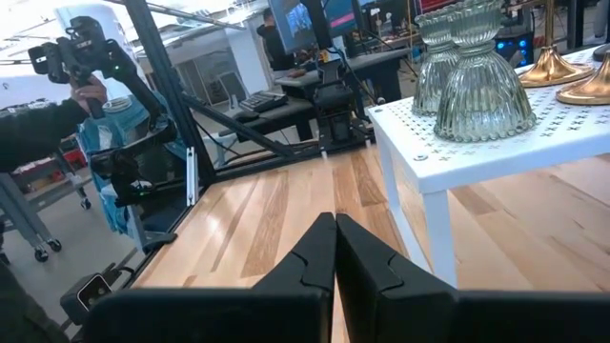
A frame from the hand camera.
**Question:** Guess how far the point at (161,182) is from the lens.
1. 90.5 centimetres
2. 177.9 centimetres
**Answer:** 1

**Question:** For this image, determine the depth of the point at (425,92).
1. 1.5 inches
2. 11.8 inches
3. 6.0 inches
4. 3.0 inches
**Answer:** 2

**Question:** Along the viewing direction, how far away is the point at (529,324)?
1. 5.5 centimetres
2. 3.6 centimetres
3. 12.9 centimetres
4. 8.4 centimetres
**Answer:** 2

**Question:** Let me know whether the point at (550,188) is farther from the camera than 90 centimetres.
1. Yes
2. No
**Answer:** 2

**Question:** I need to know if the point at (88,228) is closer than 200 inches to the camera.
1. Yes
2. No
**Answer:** 1

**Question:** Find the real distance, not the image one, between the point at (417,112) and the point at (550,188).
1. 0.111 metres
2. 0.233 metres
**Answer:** 2

